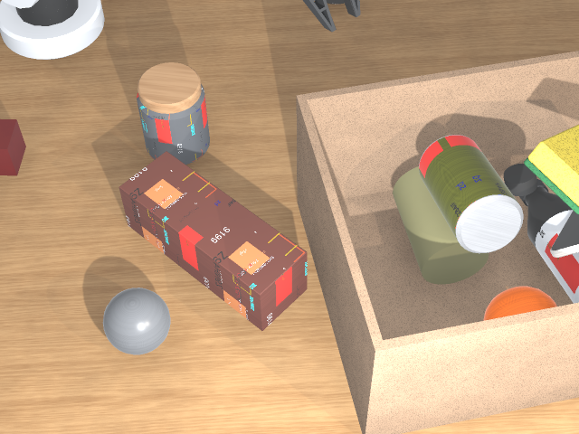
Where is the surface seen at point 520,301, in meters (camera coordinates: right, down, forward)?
(0.221, 0.081, 0.886)

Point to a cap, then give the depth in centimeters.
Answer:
[520, 180], 100.3 centimeters

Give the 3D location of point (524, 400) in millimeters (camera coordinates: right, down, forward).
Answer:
(224, 175, 886)

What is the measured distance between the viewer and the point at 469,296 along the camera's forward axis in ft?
3.210

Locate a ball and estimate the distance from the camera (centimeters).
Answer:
(137,321), 89.5 centimeters

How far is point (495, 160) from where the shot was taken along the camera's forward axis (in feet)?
3.500

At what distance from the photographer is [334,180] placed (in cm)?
103.3

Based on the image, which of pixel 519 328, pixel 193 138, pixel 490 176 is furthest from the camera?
pixel 193 138

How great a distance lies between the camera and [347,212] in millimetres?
1050

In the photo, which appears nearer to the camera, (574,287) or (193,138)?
(574,287)

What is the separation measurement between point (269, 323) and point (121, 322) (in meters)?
0.155

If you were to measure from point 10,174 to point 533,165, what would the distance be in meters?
0.601

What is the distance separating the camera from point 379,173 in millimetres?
1040

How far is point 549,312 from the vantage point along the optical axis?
30.28 inches

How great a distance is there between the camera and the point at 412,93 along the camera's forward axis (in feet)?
3.119

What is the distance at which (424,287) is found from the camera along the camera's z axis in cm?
98.5

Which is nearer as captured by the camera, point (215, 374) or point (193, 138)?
point (215, 374)

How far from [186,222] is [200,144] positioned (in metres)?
0.154

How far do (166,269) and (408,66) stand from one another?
430 mm
